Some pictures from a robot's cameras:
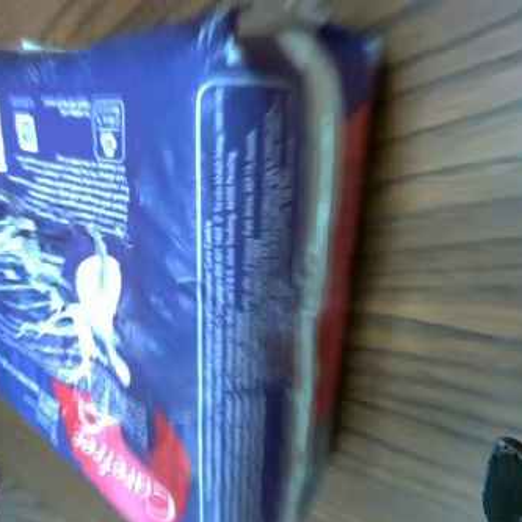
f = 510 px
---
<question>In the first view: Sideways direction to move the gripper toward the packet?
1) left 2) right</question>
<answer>1</answer>
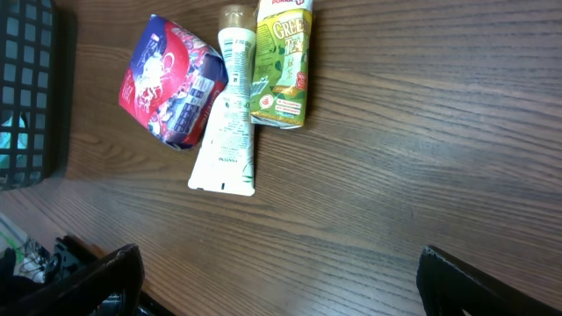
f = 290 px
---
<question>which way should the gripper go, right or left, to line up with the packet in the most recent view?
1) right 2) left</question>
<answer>2</answer>
